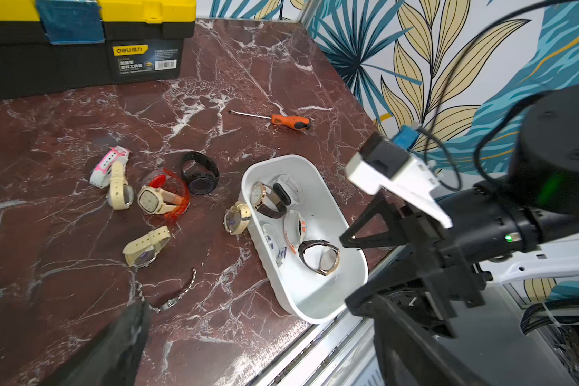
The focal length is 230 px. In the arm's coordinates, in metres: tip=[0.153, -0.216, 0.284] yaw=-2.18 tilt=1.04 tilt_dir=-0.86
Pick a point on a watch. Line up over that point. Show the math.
Watch: pixel (261, 191)
Going straight down, the gripper lands at: (180, 317)
Offset right in the image ≈ 0.104 m
Offset up in the image ≈ 0.180 m
Image right, in the arm's axes = (cos(yaw), sin(yaw)) = (cos(-2.18), sin(-2.18)) = (-0.572, -0.820)
Image up, in the arm's axes = (-sin(yaw), cos(yaw)) = (0.820, -0.572)
Move = offset right · image right + offset up · image up = 0.104 · (-0.572, -0.820) + 0.180 · (0.820, -0.572) = (0.088, -0.188) m
Target = tip + move = (0.153, -0.216) + (0.088, -0.188) = (0.241, -0.404) m
Distance to move = √(0.088² + (-0.188)²) = 0.208 m
Already lined up (within 0.02 m)? 0.208 ≥ 0.02, so no
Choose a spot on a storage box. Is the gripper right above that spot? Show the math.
Storage box: pixel (27, 34)
Going straight down, the gripper lands at: (180, 317)
Offset right in the image ≈ -0.245 m
Offset up in the image ≈ 0.289 m
Image right, in the arm's axes = (cos(yaw), sin(yaw)) = (cos(-2.18), sin(-2.18)) = (-0.572, -0.820)
Image up, in the arm's axes = (-sin(yaw), cos(yaw)) = (0.820, -0.572)
Move = offset right · image right + offset up · image up = -0.245 · (-0.572, -0.820) + 0.289 · (0.820, -0.572) = (0.377, 0.036) m
Target = tip + move = (0.153, -0.216) + (0.377, 0.036) = (0.530, -0.180) m
Distance to move = √(0.377² + 0.036²) = 0.379 m
Lined up (within 0.02 m)? 0.379 ≥ 0.02, so no
